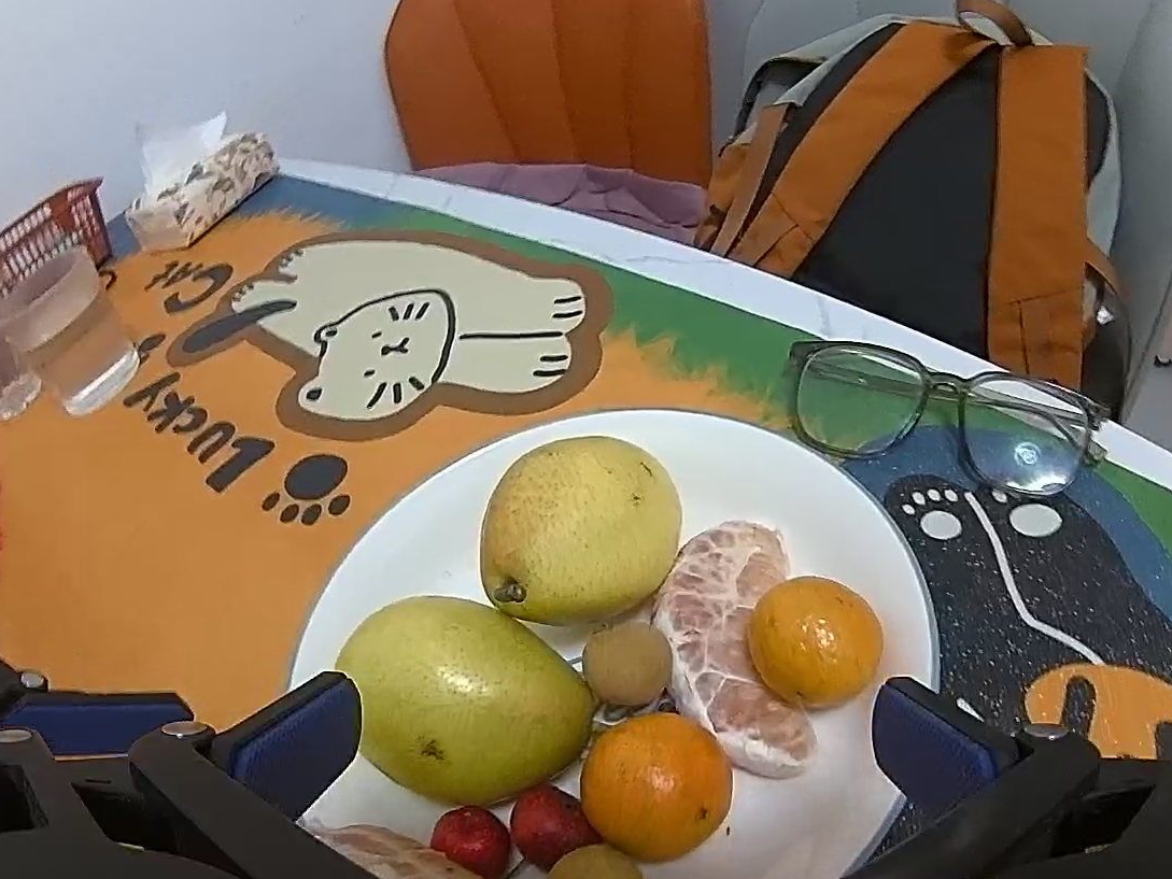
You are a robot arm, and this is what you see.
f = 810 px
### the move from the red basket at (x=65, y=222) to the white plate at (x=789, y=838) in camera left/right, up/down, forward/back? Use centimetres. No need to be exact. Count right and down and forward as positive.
(66, 39, -51)

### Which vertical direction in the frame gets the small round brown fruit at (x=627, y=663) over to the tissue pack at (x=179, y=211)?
up

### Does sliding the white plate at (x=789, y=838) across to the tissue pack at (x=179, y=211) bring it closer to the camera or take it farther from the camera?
farther

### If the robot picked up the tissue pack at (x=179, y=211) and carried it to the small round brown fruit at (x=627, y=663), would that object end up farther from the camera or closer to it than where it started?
closer

